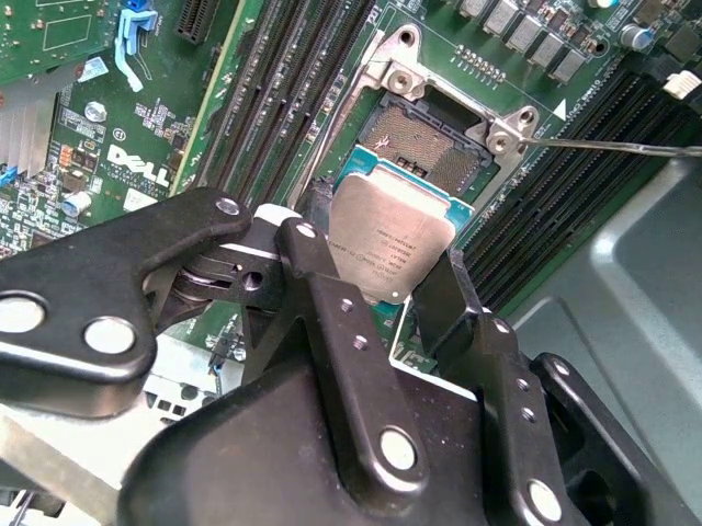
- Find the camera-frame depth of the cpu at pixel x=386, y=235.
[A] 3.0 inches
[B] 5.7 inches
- [B]
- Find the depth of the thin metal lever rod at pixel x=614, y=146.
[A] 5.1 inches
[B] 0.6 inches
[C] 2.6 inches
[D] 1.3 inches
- [A]
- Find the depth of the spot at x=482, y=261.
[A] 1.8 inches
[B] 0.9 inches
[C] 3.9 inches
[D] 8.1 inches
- [D]
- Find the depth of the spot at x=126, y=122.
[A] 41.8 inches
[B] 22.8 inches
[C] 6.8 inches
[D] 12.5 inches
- [C]
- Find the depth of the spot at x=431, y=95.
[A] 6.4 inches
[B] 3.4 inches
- [A]
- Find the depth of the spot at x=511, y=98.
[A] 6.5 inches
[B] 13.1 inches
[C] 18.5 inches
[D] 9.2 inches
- [A]
